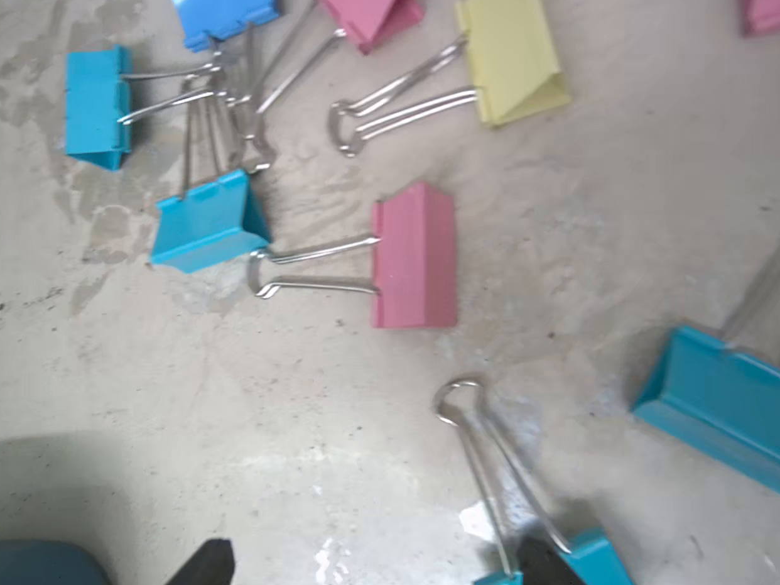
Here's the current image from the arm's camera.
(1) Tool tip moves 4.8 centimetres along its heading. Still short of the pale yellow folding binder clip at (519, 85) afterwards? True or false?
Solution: True
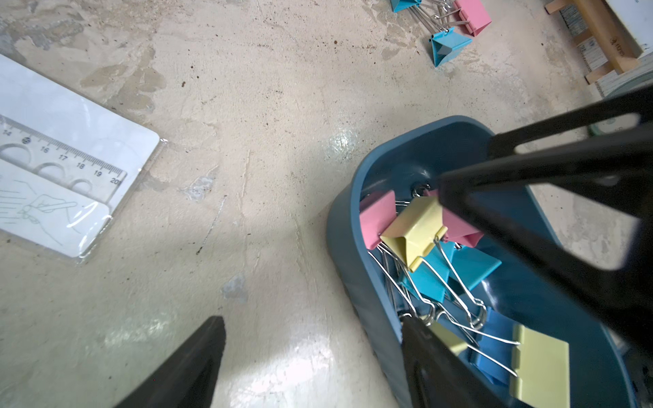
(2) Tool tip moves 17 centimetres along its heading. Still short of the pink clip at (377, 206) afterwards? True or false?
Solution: False
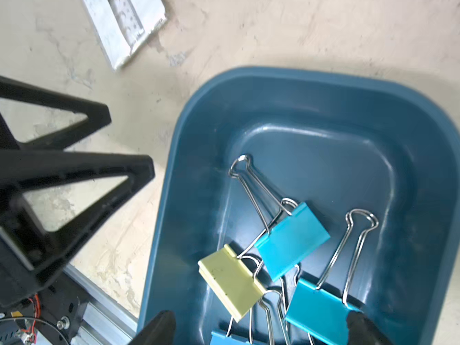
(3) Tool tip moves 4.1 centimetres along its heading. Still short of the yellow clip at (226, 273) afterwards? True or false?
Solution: True
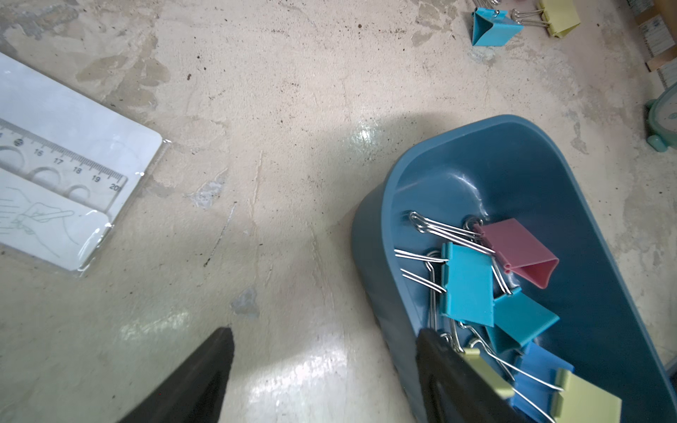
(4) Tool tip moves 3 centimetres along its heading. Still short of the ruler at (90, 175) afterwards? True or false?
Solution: True
